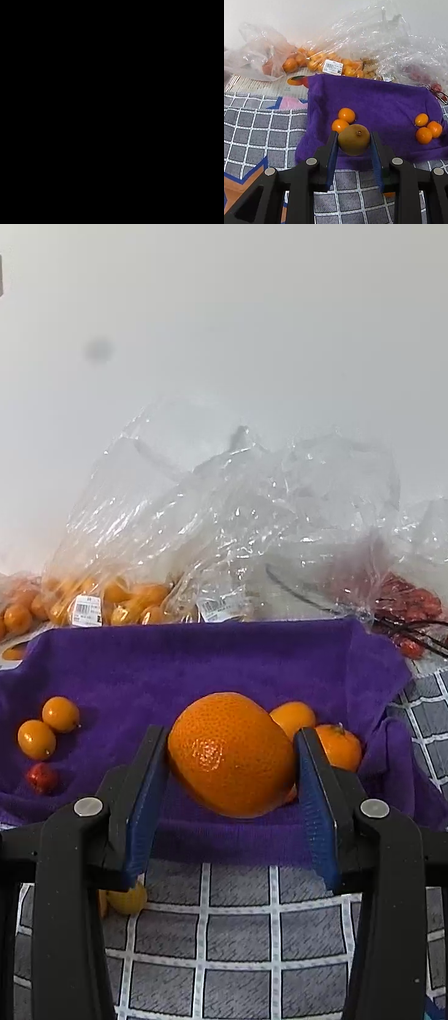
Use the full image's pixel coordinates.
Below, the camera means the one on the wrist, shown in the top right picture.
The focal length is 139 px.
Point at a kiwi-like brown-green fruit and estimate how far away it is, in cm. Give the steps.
Location: (354, 139)
Opposite edges: (343, 151), (366, 128)
Size in the image = sqrt((366 - 343)^2 + (151 - 128)^2) = 33 px
Actual size ≈ 2.7 cm
Distance = focal length * actual size / size in the image = 139 * 2.7 / 33 = 11.4 cm
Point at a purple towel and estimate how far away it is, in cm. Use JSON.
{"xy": [378, 101], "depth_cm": 35.5}
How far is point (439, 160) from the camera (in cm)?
26.4
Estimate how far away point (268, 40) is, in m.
0.224
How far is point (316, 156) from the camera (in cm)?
8.1
